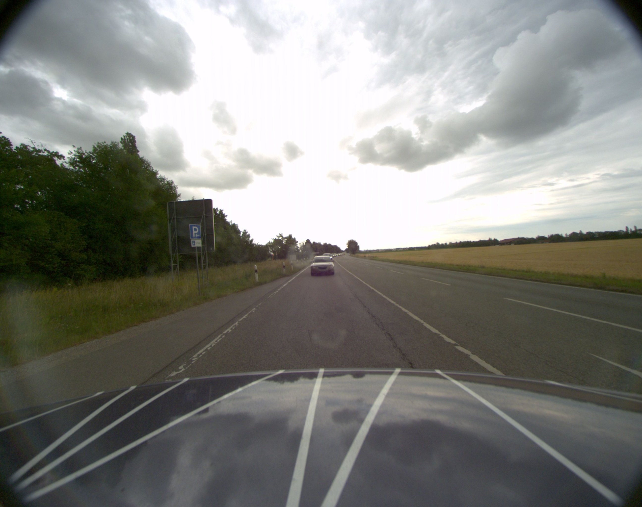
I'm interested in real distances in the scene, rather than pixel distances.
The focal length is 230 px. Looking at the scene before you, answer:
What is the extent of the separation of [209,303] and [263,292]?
2471 millimetres

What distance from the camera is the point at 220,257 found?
27.0 m

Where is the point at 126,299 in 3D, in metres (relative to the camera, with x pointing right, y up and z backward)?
(-7.84, -1.72, -9.02)

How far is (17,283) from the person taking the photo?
9984 mm

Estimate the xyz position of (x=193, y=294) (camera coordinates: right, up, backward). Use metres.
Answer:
(-5.50, -1.62, -9.59)

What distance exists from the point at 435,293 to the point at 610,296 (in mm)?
5298

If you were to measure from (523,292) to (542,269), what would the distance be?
33.2ft

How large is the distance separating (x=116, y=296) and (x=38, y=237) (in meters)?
5.55

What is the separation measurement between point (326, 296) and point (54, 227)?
14.9m

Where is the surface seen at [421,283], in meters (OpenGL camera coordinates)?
(5.19, -1.42, -11.73)

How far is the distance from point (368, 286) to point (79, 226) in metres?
17.6

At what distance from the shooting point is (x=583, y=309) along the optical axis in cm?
600

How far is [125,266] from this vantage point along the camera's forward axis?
15.3 m

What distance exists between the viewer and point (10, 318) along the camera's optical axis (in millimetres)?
6269

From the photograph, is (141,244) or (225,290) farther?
(141,244)

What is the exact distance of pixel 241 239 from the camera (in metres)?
35.1

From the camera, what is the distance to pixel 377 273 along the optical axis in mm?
17393

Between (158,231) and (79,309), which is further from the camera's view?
(158,231)

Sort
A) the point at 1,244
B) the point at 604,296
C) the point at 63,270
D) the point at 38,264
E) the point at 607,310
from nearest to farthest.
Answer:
the point at 607,310 → the point at 604,296 → the point at 1,244 → the point at 38,264 → the point at 63,270

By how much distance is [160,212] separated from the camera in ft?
55.3

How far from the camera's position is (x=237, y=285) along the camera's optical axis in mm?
13213

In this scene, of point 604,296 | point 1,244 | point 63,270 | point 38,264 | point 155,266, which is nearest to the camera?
point 604,296

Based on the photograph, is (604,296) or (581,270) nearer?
(604,296)
